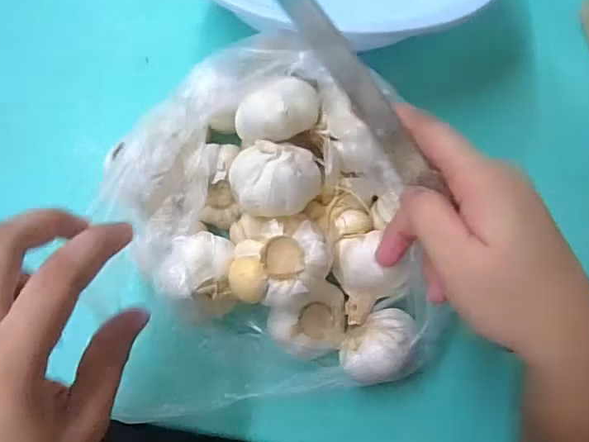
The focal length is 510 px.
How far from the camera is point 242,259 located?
0.271 m

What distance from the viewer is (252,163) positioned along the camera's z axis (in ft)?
0.923

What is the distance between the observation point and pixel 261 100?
0.280 meters

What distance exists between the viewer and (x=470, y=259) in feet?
0.665

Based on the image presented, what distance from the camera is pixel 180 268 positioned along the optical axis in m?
0.268

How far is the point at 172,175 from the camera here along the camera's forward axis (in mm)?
291

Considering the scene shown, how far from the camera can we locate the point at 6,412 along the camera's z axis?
0.153 meters

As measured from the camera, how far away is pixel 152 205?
11.20 inches

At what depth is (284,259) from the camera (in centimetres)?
26.7
